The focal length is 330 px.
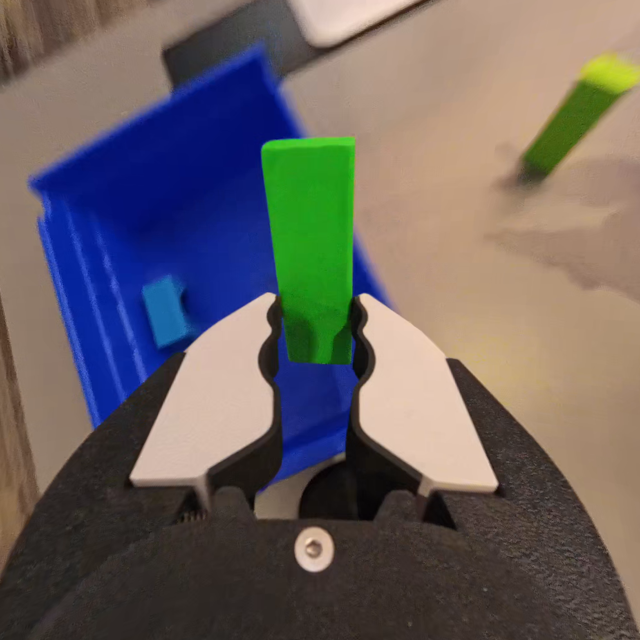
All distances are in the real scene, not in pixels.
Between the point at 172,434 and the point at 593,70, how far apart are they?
12.31 inches

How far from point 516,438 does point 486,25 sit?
0.421 meters

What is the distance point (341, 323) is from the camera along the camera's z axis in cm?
13.4

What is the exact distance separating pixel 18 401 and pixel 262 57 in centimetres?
151.1

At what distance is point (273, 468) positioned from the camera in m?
0.076

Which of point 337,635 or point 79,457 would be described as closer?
point 337,635

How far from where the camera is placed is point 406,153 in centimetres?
32.1

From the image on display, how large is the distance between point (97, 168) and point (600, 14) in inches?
18.71

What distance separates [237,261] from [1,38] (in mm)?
2139

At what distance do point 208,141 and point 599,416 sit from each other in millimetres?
400

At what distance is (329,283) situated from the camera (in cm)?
12.5

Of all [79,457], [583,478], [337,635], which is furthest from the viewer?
[583,478]

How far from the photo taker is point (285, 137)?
12.05 inches

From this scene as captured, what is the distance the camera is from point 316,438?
25.3cm

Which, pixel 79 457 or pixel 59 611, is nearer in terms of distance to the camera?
pixel 59 611

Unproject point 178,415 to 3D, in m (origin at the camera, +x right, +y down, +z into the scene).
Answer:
(-0.032, 0.022, 0.074)

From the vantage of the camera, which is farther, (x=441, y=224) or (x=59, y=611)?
(x=441, y=224)

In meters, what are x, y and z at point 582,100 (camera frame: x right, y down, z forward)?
(0.181, -0.152, 0.228)

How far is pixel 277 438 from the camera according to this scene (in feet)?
0.238

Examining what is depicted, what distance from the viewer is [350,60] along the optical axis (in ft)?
1.125

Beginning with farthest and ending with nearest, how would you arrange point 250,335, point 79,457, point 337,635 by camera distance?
1. point 250,335
2. point 79,457
3. point 337,635

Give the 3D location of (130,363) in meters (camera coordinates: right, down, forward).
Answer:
(-0.158, 0.036, 0.272)

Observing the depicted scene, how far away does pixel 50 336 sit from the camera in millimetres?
357
